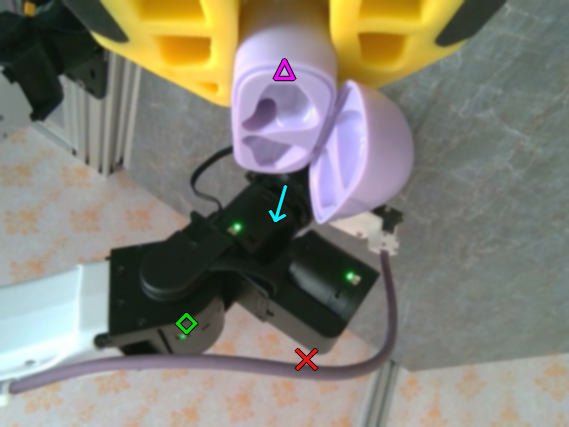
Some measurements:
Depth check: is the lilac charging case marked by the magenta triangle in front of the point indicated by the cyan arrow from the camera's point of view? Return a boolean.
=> True
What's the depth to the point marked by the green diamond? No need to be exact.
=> 8 inches.
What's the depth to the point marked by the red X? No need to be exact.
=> 28 inches.
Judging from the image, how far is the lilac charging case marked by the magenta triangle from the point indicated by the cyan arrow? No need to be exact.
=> 8 inches.
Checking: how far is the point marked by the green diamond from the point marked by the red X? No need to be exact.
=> 23 inches.
